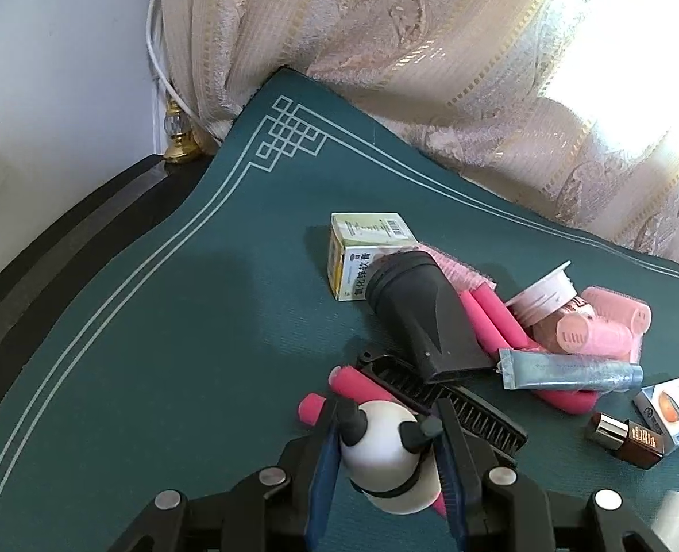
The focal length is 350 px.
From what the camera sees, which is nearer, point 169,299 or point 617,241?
point 169,299

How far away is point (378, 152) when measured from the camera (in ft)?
1.295

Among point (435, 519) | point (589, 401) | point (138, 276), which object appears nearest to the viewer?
point (435, 519)

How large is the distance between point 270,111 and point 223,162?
0.239 ft

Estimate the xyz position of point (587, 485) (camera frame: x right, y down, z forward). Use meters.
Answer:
(0.138, 0.116, 0.136)

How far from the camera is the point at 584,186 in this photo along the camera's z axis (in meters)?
0.338

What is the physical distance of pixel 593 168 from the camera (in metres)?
0.321

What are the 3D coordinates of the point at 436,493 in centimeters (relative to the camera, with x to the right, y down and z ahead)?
(3.1, 7.3, 10.0)

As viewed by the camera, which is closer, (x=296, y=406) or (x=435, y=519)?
(x=435, y=519)

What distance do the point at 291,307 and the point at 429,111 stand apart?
0.269 m

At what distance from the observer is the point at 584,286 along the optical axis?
0.296m

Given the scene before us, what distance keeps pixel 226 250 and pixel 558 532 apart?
276 mm

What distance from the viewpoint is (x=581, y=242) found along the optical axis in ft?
1.242

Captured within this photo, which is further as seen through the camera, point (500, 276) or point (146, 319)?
point (500, 276)

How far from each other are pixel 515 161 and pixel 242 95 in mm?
306

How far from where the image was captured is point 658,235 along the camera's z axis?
1.174ft

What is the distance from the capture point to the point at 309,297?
0.798 ft

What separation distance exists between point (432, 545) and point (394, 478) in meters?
0.066

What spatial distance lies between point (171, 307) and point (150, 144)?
1.160 feet

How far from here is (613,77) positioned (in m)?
0.264

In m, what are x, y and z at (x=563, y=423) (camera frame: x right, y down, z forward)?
(0.137, 0.089, 0.171)

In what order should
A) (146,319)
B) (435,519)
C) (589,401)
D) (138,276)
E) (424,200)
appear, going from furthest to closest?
1. (424,200)
2. (138,276)
3. (146,319)
4. (589,401)
5. (435,519)

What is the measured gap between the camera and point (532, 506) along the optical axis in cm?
5.5
